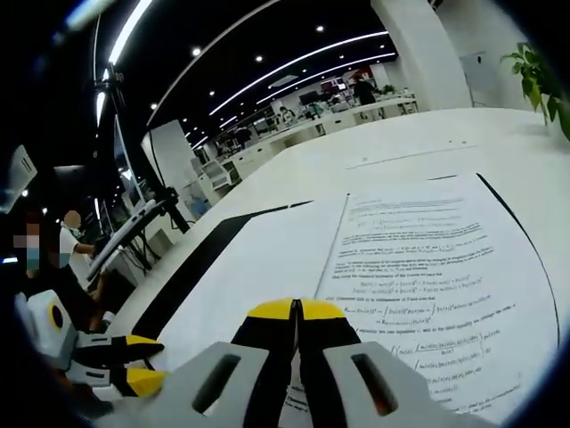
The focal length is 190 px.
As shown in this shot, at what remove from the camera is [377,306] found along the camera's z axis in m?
0.101

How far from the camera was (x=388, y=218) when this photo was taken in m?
0.166

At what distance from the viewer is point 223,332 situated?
13.6 centimetres

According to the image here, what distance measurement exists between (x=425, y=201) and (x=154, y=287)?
451 mm

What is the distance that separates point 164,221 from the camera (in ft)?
5.195

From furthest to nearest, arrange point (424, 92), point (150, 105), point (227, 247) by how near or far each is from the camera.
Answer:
point (150, 105)
point (424, 92)
point (227, 247)

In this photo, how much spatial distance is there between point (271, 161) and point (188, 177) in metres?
4.044

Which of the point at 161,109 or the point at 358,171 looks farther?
the point at 161,109

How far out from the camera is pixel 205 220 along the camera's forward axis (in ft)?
1.588

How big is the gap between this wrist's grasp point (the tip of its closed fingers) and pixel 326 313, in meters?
0.044

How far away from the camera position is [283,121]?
523.8cm

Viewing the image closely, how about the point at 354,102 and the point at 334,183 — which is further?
the point at 354,102

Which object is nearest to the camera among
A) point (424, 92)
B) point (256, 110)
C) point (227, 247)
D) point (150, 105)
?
point (227, 247)

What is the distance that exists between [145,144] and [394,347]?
207.18 inches

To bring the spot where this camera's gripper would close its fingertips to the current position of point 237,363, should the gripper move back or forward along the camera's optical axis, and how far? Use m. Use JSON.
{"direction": "back", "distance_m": 0.075}

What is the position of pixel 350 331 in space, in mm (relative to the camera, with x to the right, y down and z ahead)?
(25, 49, 69)

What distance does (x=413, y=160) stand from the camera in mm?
263

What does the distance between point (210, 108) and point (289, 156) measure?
5595 millimetres

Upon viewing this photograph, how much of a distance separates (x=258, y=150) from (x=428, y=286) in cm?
262.8

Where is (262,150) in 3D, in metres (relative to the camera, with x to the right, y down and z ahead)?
(-0.416, -0.933, 2.440)

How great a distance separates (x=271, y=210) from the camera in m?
0.332

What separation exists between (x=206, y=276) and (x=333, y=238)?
178 mm

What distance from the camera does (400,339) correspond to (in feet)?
0.247

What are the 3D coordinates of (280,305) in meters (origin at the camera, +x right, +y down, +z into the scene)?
(-0.006, 0.047, 0.094)

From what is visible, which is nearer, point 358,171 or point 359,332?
point 359,332

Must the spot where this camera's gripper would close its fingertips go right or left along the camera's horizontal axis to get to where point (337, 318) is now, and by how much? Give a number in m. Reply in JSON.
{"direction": "right", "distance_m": 0.018}

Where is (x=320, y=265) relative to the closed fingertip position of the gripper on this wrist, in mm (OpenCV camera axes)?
(20, -21, 33)
